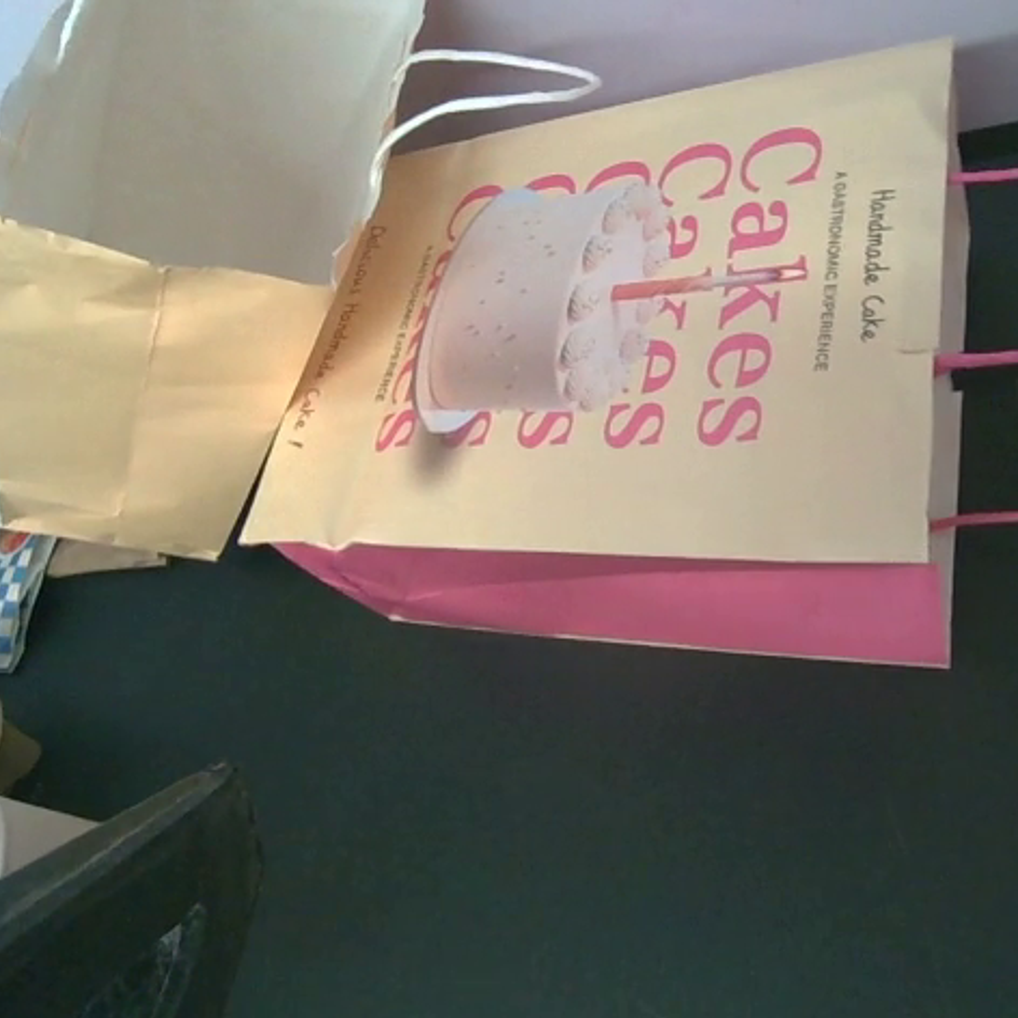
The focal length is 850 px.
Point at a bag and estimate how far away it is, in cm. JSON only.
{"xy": [786, 551], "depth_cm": 25.2}
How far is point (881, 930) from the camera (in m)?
0.29
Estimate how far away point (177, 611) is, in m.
0.51
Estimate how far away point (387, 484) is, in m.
0.33
